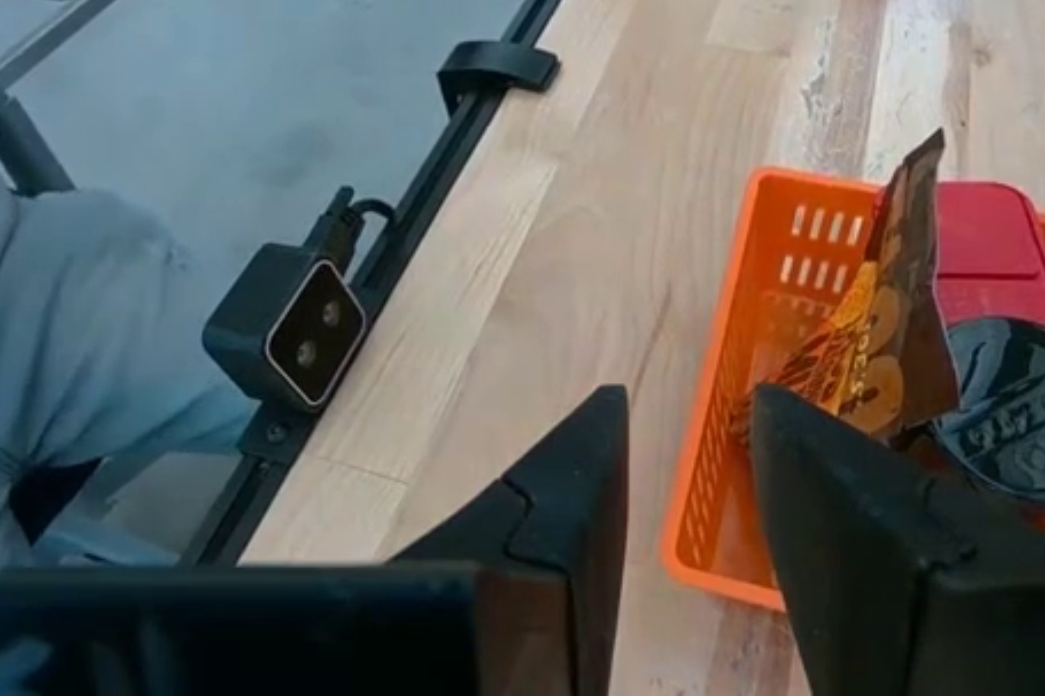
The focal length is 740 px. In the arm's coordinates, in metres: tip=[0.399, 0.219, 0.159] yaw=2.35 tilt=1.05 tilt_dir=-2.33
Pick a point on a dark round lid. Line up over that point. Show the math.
Dark round lid: pixel (1025, 421)
Going straight down, the gripper lands at: (683, 665)
Error right in the image: about 0.071 m
Error up in the image: about 0.021 m
Image right, in the arm's axes = (cos(yaw), sin(yaw)) = (cos(2.35), sin(2.35)) = (-0.703, 0.711)
Image up, in the arm's axes = (-sin(yaw), cos(yaw)) = (-0.711, -0.703)
Move = error right * image right + error up * image up = 0.071 * (-0.703, 0.711) + 0.021 * (-0.711, -0.703) = (-0.065, 0.036) m
Target = tip + move = (0.399, 0.219) + (-0.065, 0.036) = (0.334, 0.255) m
Distance to move = sqrt((-0.065)^2 + 0.036^2) = 0.074 m
Lined up to begin with (within 0.02 m)? 0.074 >= 0.02, so no
